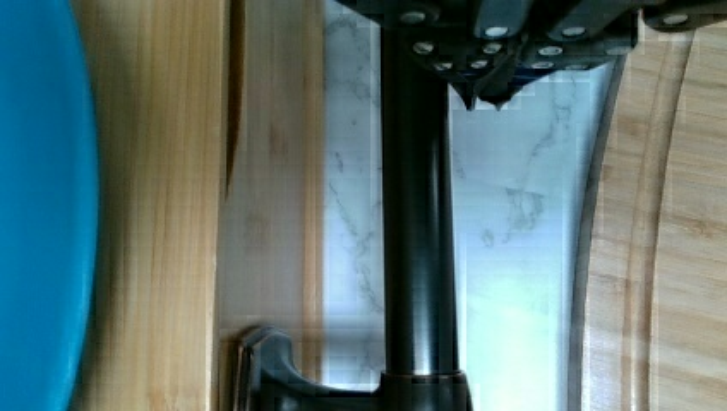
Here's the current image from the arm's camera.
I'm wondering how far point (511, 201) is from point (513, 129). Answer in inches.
Point (511, 201) lies at a distance from point (513, 129) of about 1.2 in.

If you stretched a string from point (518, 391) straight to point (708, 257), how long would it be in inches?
The Euclidean distance from point (518, 391) to point (708, 257) measures 3.5 in.

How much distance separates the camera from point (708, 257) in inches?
The range from the camera to point (708, 257) is 7.9 in.

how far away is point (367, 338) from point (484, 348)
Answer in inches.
The distance from point (484, 348) to point (367, 338) is 1.9 in.

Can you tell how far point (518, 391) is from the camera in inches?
The z-distance from the camera to point (518, 391) is 8.2 in.

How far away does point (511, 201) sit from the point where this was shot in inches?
The distance from the camera to point (511, 201) comes out to 8.7 in.

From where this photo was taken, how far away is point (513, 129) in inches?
Seen from the camera, point (513, 129) lies at a depth of 8.8 in.

